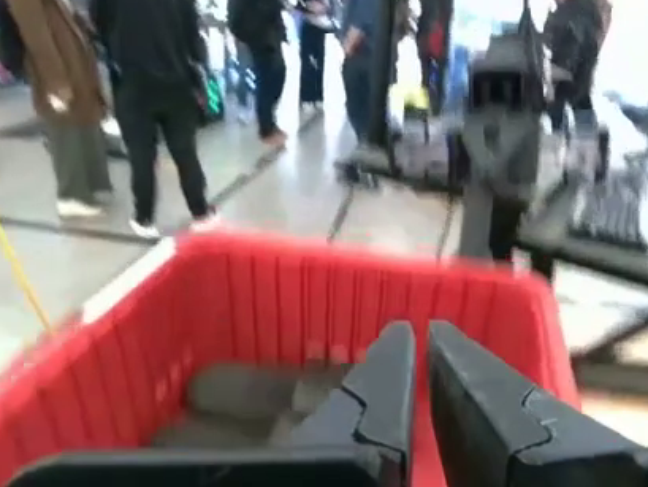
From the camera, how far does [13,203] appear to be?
3.168m

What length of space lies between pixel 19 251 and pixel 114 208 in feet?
1.991

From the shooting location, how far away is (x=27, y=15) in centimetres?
227.0

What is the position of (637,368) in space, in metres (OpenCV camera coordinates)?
(0.456, 0.182, 0.702)

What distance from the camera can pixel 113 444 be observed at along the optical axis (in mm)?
513

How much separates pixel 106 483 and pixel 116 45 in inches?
104.57

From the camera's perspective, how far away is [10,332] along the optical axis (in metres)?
2.104

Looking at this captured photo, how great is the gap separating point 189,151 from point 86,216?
2.614ft

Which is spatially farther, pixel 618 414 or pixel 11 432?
pixel 618 414

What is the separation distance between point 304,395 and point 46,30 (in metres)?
2.363

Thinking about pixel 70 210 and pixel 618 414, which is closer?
pixel 618 414

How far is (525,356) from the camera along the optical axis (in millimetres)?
508

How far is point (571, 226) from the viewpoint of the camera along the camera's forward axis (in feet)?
3.168

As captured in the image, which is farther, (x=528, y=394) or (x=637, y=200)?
(x=637, y=200)

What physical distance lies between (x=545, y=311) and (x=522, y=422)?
47.7 centimetres

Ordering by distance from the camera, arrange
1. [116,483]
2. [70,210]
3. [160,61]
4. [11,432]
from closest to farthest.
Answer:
[116,483], [11,432], [160,61], [70,210]

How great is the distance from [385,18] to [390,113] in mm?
201

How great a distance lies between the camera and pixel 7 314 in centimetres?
221.0

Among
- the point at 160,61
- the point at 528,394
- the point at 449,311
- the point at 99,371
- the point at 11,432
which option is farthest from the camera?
the point at 160,61

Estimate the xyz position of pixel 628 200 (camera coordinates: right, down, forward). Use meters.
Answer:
(0.682, -0.096, 1.089)

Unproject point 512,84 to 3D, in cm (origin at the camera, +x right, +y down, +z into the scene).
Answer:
(15.6, -13.1, 41.2)

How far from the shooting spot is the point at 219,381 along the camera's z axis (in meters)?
0.638

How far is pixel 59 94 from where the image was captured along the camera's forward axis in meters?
2.474
